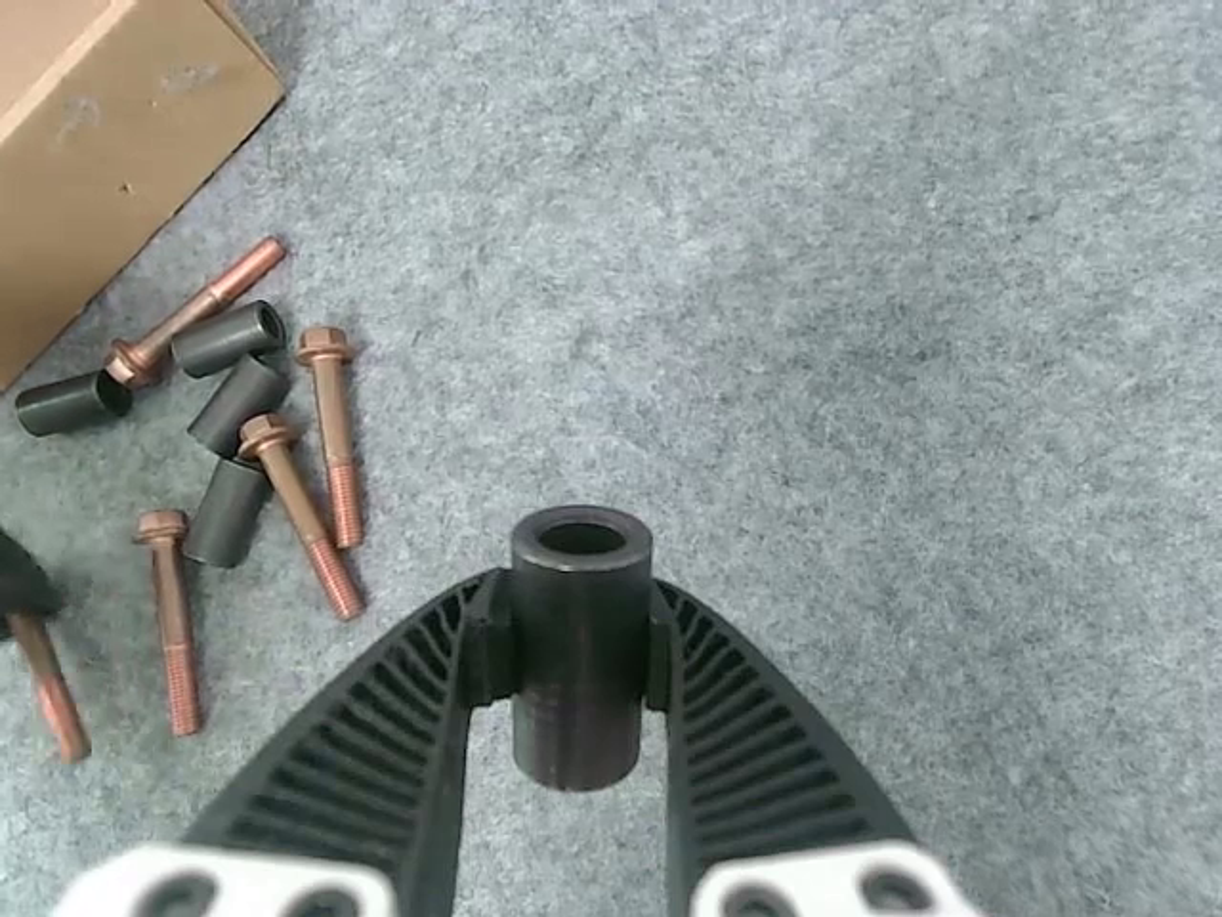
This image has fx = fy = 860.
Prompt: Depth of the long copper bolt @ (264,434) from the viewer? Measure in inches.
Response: 11.3 inches

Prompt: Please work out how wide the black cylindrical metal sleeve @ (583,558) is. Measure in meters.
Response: 0.019 meters

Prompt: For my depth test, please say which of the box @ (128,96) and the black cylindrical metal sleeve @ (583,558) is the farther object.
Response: the box

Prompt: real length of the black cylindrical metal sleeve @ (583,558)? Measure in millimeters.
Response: 43 millimeters

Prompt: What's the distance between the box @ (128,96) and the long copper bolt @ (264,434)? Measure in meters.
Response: 0.120 meters

